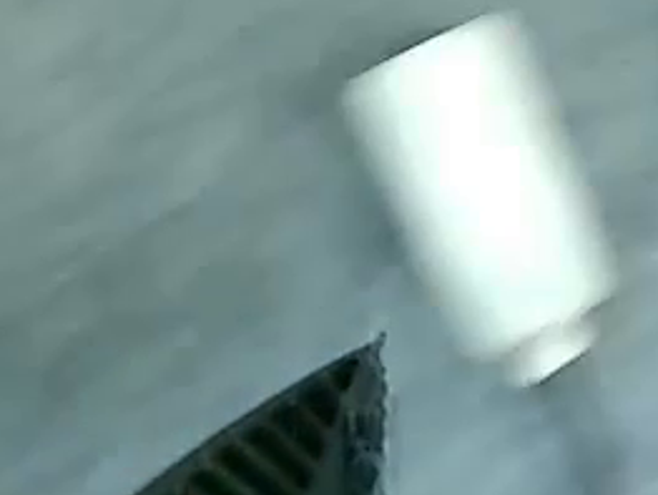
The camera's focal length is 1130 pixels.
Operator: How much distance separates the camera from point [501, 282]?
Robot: 7.5in.
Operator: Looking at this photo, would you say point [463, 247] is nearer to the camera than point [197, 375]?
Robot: Yes.
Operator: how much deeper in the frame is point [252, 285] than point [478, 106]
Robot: 1.3in.
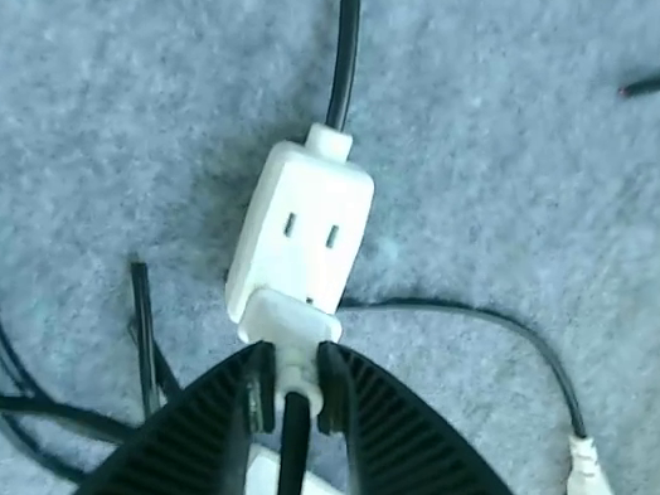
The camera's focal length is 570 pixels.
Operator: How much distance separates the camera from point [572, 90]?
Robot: 6.7in.
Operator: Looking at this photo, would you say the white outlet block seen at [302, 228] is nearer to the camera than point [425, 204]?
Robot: Yes.
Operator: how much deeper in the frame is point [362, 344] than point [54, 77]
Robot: 1.7in.
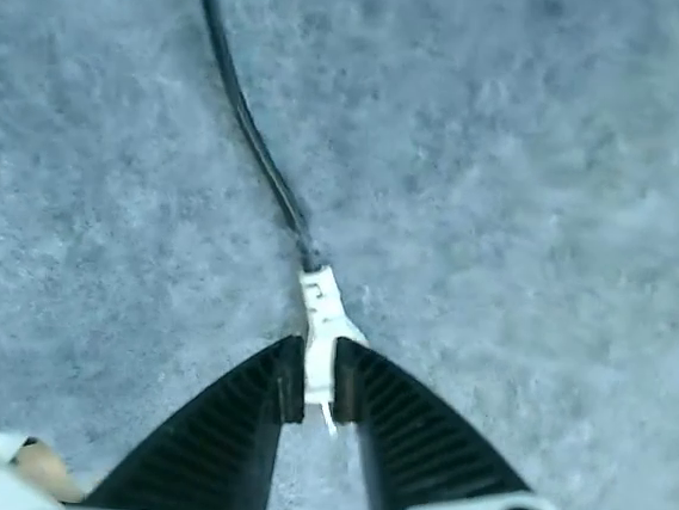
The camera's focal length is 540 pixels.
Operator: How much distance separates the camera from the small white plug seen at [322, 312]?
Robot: 6.2in.
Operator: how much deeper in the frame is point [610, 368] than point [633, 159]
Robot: 1.0in.
